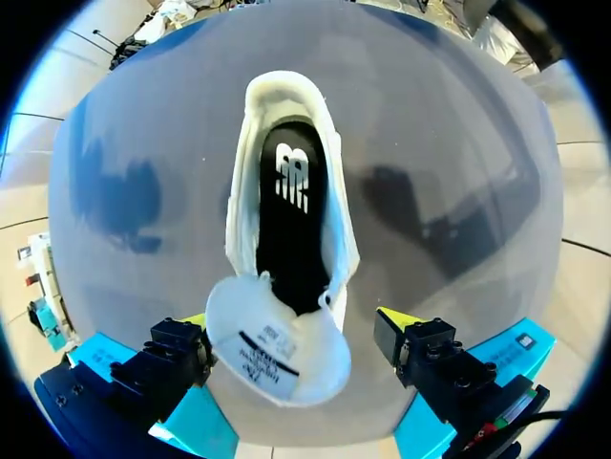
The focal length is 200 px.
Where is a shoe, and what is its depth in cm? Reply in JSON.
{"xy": [289, 139], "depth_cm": 15.9}
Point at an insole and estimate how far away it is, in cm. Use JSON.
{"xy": [293, 167], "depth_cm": 16.7}
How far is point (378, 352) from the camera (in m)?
0.241
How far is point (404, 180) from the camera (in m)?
0.207
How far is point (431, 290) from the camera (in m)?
0.226
